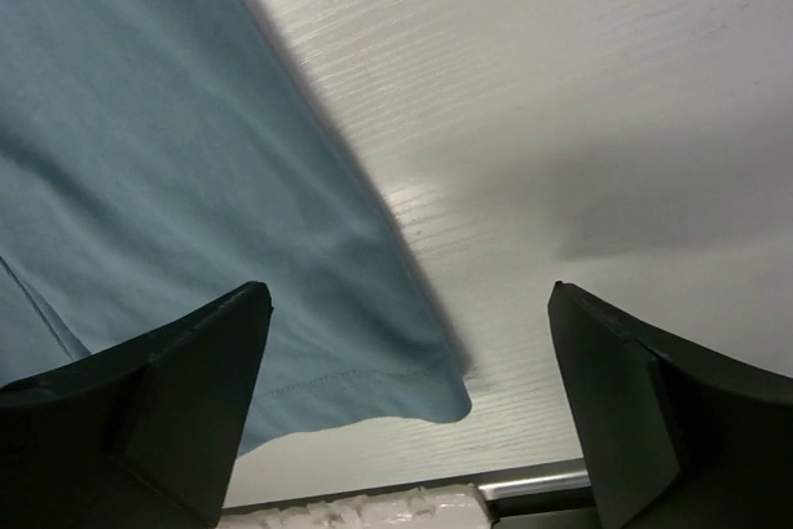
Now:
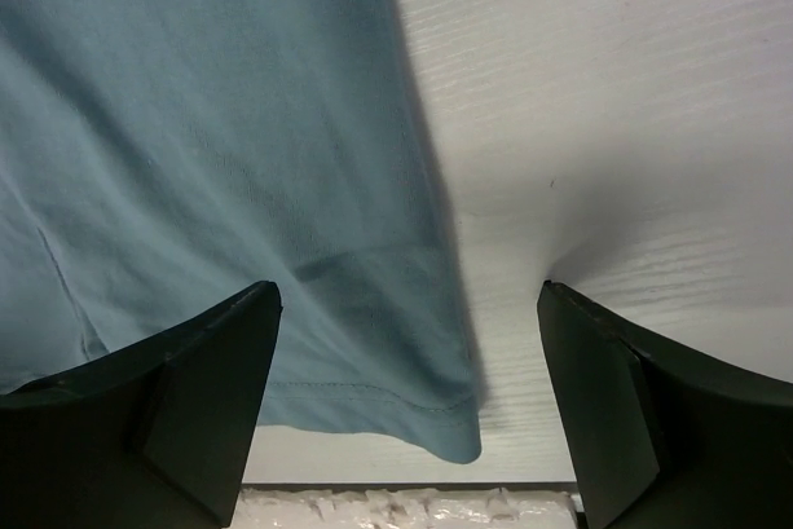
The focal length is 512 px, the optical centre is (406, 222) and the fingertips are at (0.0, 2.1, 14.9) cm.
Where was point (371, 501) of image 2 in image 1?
[312, 513]
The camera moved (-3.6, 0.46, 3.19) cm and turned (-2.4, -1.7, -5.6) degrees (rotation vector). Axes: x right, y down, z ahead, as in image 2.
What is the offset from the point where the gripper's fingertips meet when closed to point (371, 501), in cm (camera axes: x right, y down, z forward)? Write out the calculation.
In image 1: (312, 513)
Lens distortion: small
Without the rotation = (312, 513) rotated by (2.4, 1.7, 5.6) degrees = (303, 474)
Parallax in x = 303 - 371 = -68 px
Pixels from centre = 303 - 406 = -103 px
Depth = (focal length * move right - pixels from centre * move ahead) / parallax = (512 * (-3.6) - (-103) * 3.19) / (-68) = (-1843.2 - (-328.57)) / (-68) = -1514.63 / (-68) = 22.3 cm
Right of the camera = (x - centre x) * depth / focal length = (371 - 406) * 22.3 / 512 = -1.5 cm
Down from the camera = (y - centre y) * depth / focal length = (501 - 222) * 22.3 / 512 = 12.2 cm
Offset = (right, down, depth) - fingertips = (-1.5, 12.2, 22.3) - (0.0, 2.1, 14.9) = (-1.5, 10.1, 7.4) cm
Would closing now pinch that exact spot? no
